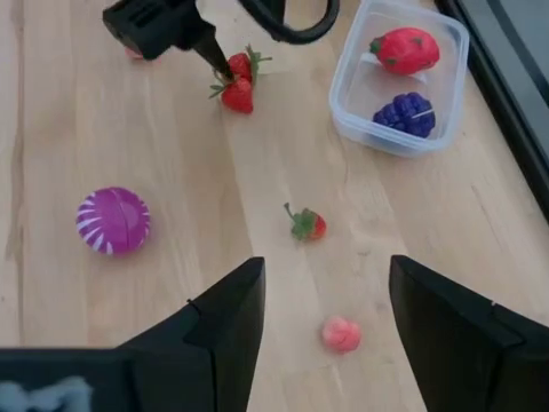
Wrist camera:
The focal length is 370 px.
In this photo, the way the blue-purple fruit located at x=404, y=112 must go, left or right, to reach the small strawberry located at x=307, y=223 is left.
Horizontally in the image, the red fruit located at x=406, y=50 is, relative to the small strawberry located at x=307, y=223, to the right.
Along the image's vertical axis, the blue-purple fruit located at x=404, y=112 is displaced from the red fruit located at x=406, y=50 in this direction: down.
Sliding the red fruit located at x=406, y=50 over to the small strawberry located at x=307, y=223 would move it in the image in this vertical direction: down.
